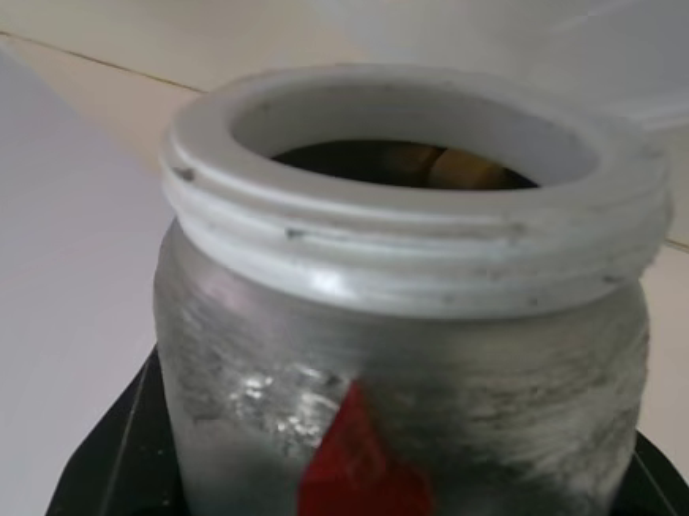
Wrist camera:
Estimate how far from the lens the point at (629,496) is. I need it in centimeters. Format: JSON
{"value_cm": 6.5}

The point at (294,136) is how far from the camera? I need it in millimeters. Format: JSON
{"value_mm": 67}

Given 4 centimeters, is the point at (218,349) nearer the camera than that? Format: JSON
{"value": false}

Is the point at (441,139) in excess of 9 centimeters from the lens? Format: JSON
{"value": false}

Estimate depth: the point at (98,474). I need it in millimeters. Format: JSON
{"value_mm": 60}

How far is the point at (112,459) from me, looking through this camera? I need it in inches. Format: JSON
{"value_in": 2.4}

